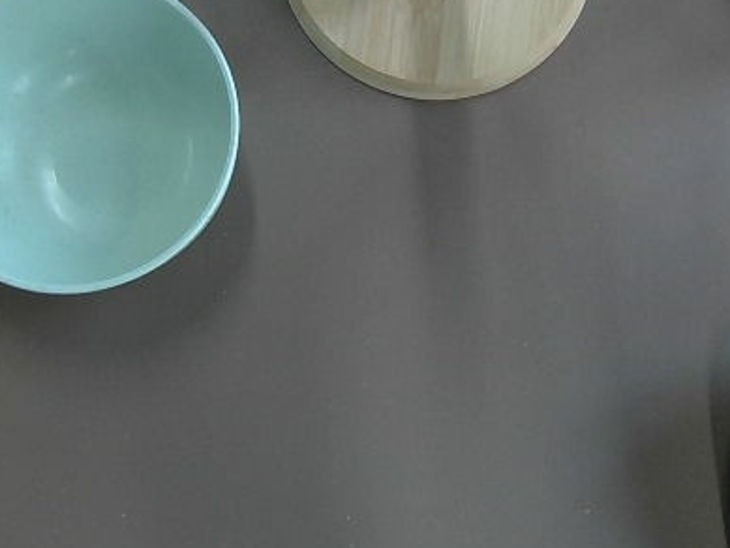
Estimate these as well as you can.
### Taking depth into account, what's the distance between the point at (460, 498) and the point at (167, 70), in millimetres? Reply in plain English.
Around 229mm.

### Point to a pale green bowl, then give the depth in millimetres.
(76, 130), 396mm

